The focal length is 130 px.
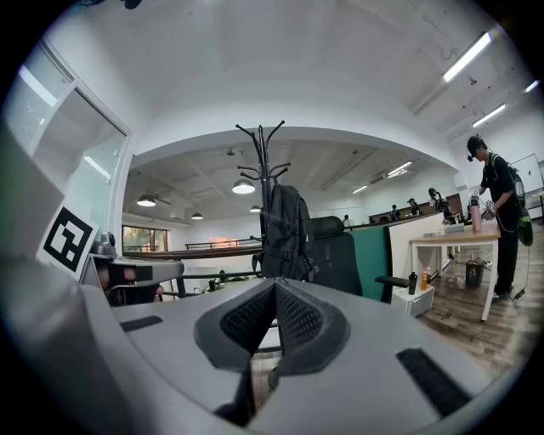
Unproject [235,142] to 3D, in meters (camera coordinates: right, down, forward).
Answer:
(-0.450, -0.828, 1.274)

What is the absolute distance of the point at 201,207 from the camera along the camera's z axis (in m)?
5.16

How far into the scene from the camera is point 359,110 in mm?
1345

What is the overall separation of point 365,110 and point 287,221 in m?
2.26

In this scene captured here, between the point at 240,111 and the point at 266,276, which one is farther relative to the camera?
the point at 240,111

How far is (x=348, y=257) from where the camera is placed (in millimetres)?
869

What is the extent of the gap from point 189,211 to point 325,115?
5893 mm

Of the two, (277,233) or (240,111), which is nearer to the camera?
(277,233)

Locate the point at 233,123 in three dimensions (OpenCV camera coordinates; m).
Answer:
(-0.434, -0.958, 1.114)

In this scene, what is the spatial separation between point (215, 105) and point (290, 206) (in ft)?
5.17

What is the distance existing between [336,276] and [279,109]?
5.643 ft

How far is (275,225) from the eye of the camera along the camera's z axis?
47.3cm

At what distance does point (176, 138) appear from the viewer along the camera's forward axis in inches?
41.29

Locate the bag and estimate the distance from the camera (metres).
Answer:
(286, 234), 0.443 metres

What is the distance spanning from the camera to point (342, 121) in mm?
1246

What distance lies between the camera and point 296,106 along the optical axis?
1.22m

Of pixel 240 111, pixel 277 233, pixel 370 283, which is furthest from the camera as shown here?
pixel 240 111

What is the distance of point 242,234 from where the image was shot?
555.5cm
